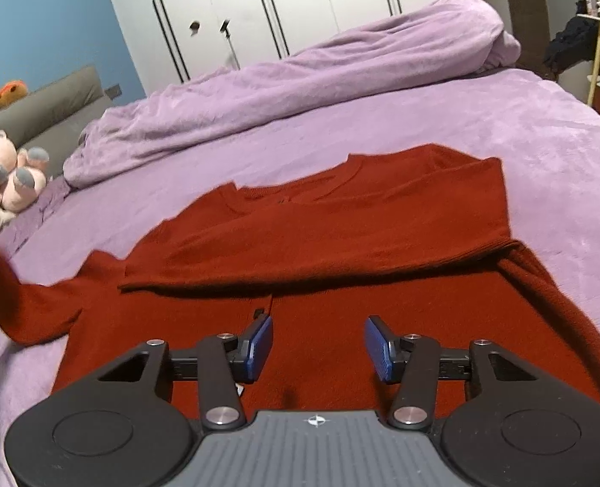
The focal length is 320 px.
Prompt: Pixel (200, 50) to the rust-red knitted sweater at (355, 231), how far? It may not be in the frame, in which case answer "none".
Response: 2.300 metres.

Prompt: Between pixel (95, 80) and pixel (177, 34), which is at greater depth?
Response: Pixel (177, 34).

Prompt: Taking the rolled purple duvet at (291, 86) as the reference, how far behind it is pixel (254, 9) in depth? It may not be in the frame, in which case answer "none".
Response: 1.004 metres.

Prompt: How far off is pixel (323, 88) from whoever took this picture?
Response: 0.670 metres.

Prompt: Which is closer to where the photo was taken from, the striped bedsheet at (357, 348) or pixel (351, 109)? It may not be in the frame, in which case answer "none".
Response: none

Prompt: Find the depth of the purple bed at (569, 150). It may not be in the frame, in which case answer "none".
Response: 0.286 metres.

